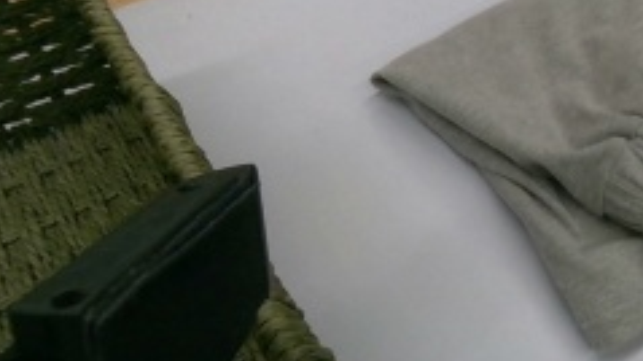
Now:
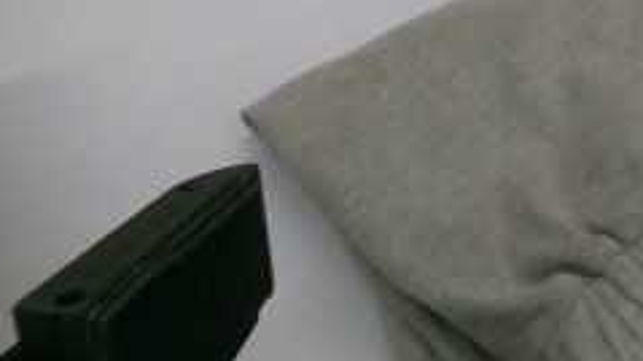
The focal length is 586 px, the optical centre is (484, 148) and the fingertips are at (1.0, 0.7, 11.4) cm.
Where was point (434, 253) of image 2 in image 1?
[530, 136]
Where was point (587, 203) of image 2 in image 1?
[619, 101]
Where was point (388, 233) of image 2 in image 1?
[499, 126]
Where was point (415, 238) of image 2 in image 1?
[516, 128]
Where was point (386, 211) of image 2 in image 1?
[493, 116]
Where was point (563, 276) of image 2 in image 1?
[613, 138]
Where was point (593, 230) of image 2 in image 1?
[626, 113]
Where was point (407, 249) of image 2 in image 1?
[514, 133]
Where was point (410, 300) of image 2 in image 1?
[517, 166]
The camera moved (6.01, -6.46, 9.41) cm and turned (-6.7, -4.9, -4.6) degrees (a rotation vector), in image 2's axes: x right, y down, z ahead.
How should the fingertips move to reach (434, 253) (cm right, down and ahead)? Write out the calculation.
Same point in image 1: (530, 136)
Lens distortion: small
With the camera's turn undone = (530, 136) rotated by (6.7, 4.9, 4.6) degrees = (585, 72)
Disparity in y = 72 - 253 = -181 px
Pixels from centre = 72 - 148 = -76 px
Depth = (focal length · move down - pixels from centre · move ahead) / disparity = (586 · (-6.46) - (-76) · 9.41) / (-181) = (-3785.56 - (-715.16)) / (-181) = -3070.4 / (-181) = 17.0 cm
Right of the camera = (x - centre x) · depth / focal length = (434 - 484) · 17.0 / 586 = -1.5 cm
Down from the camera = (y - centre y) · depth / focal length = (253 - 148) · 17.0 / 586 = 3.0 cm
From the fingertips = (right, down, depth) - fingertips = (-1.5, 3.0, 17.0) - (1.0, 0.7, 11.4) = (-2.5, 2.3, 5.6) cm
If I closed now, would that point be between the fingertips? no
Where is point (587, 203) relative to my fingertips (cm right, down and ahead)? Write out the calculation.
Same point in image 1: (619, 101)
Lens distortion: small
With the camera's turn undone = (619, 101) rotated by (6.7, 4.9, 4.6) degrees = (682, 43)
Disparity in y = 43 - 203 = -160 px
Pixels from centre = 43 - 148 = -105 px
Depth = (focal length · move down - pixels from centre · move ahead) / disparity = (586 · (-6.46) - (-105) · 9.41) / (-160) = (-3785.56 - (-988.05)) / (-160) = -2797.51 / (-160) = 17.5 cm
Right of the camera = (x - centre x) · depth / focal length = (587 - 484) · 17.5 / 586 = 3.1 cm
Down from the camera = (y - centre y) · depth / focal length = (203 - 148) · 17.5 / 586 = 1.6 cm
From the fingertips = (right, down, depth) - fingertips = (3.1, 1.6, 17.5) - (1.0, 0.7, 11.4) = (2.1, 0.9, 6.1) cm
If I closed now, would that point be between the fingertips? no
